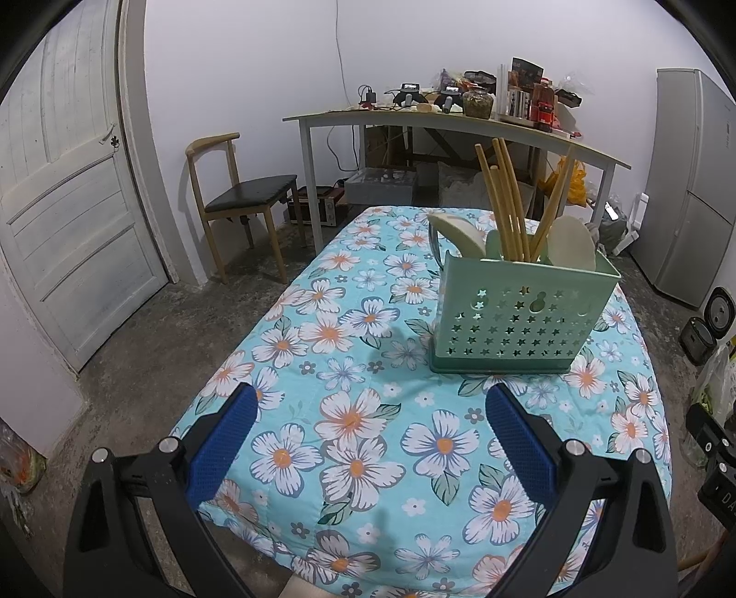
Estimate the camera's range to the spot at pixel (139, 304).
117.0 centimetres
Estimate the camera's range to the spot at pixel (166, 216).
104.2 centimetres
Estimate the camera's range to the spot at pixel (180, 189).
100.5 centimetres
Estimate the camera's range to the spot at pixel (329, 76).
160.3 centimetres
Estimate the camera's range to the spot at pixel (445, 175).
126.4 centimetres
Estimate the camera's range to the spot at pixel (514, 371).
28.5 centimetres
